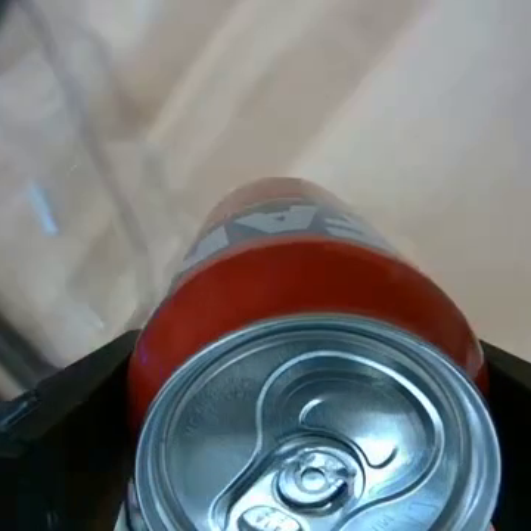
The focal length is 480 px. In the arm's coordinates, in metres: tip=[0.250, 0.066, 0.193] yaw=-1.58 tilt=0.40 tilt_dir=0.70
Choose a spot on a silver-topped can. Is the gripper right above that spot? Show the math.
Silver-topped can: pixel (316, 429)
Where the gripper would land: (278, 354)
Gap right in the picture ≈ 0.012 m
Gap up in the picture ≈ -0.006 m
Picture right, in the arm's axes = (cos(yaw), sin(yaw)) = (cos(-1.58), sin(-1.58)) = (-0.009, -1.000)
Picture up, in the arm's axes = (-sin(yaw), cos(yaw)) = (1.000, -0.009)
Move = gap right × picture right + gap up × picture up = 0.012 × (-0.009, -1.000) + (-0.006) × (1.000, -0.009) = (-0.006, -0.012) m
New position = tip + move = (0.250, 0.066) + (-0.006, -0.012) = (0.244, 0.054) m
Distance to move = √((-0.006)² + (-0.012)²) = 0.013 m
Lined up (within 0.02 m)? 0.013 < 0.02, so yes
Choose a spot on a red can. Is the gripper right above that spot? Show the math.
Red can: pixel (286, 257)
Where the gripper would land: (278, 354)
Gap right in the picture ≈ 0.007 m
Gap up in the picture ≈ 0.023 m
Picture right, in the arm's axes = (cos(yaw), sin(yaw)) = (cos(-1.58), sin(-1.58)) = (-0.009, -1.000)
Picture up, in the arm's axes = (-sin(yaw), cos(yaw)) = (1.000, -0.009)
Move = gap right × picture right + gap up × picture up = 0.007 × (-0.009, -1.000) + 0.023 × (1.000, -0.009) = (0.023, -0.007) m
New position = tip + move = (0.250, 0.066) + (0.023, -0.007) = (0.273, 0.059) m
Distance to move = √(0.023² + (-0.007)²) = 0.024 m
Lined up (within 0.02 m)? 0.024 ≥ 0.02, so no
